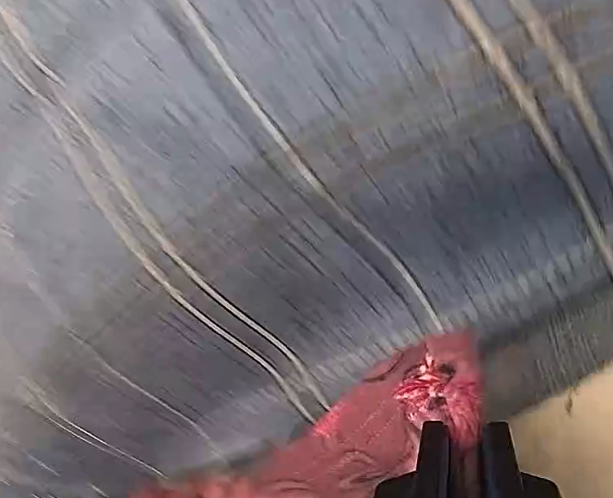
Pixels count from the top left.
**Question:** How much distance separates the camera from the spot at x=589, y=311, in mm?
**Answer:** 113 mm

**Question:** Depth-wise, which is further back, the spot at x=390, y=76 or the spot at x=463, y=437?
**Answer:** the spot at x=390, y=76

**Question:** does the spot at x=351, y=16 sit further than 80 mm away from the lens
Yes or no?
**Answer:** yes

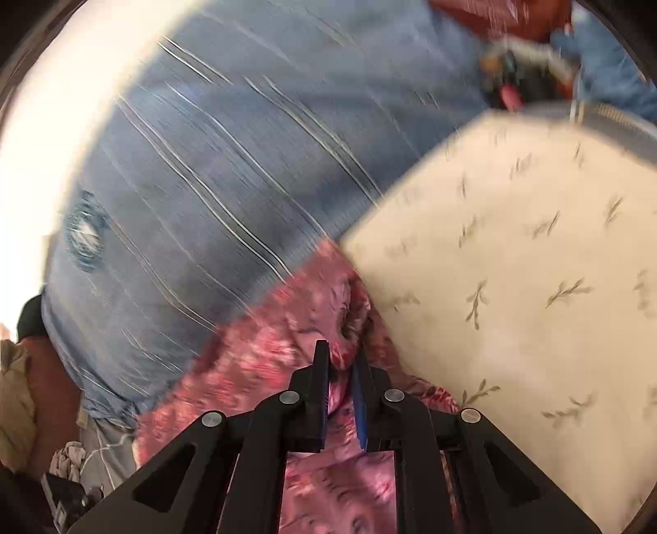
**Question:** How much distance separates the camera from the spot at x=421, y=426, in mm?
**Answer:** 63 mm

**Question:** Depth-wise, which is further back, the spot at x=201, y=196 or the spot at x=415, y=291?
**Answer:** the spot at x=201, y=196

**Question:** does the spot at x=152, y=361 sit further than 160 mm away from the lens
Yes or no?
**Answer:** yes

